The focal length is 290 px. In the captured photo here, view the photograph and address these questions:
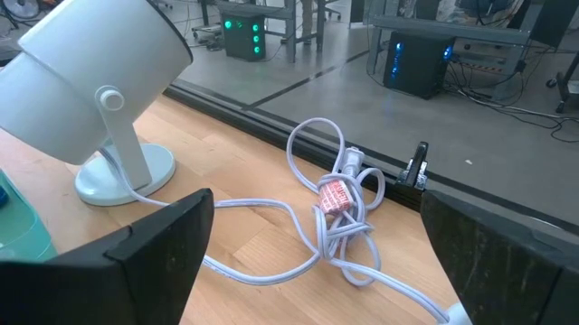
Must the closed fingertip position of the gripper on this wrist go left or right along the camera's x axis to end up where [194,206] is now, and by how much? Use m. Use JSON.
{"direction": "left", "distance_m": 0.041}

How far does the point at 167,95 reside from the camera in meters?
0.510

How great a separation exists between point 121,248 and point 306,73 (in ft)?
10.380

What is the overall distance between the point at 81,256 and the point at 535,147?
8.170ft

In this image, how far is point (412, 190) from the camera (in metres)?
0.279

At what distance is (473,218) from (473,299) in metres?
0.022

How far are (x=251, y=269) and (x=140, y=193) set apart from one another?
0.153 meters

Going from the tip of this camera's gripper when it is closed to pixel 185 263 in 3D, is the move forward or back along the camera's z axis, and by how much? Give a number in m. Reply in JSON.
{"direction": "back", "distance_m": 0.022}

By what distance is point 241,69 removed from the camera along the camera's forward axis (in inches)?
125.79

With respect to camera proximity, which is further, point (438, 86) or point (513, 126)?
point (438, 86)

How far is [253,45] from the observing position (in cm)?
333.8

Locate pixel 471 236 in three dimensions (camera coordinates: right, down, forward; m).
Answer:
(0.049, 0.020, 0.079)

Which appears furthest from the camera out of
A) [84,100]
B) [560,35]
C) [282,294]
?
[560,35]

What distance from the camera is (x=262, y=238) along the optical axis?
0.849 ft

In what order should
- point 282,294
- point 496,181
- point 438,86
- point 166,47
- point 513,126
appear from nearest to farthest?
1. point 282,294
2. point 166,47
3. point 496,181
4. point 513,126
5. point 438,86

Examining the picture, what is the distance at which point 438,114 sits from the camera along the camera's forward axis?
2.322 m

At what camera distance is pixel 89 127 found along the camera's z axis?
25.3 cm

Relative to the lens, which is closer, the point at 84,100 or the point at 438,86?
the point at 84,100

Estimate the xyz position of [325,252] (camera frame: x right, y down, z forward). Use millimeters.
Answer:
(25, 63, 208)

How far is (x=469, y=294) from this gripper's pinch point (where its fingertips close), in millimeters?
52

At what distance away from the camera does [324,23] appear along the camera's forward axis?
11.720 ft

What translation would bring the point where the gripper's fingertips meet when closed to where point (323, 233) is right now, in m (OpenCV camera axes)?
(0.013, 0.031, 0.099)

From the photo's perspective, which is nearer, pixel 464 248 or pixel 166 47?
pixel 464 248

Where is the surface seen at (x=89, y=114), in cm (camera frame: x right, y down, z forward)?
(-17.0, -4.2, 24.7)

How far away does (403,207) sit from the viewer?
28.7cm

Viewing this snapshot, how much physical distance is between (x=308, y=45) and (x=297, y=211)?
3653mm

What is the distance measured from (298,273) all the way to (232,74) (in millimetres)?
3118
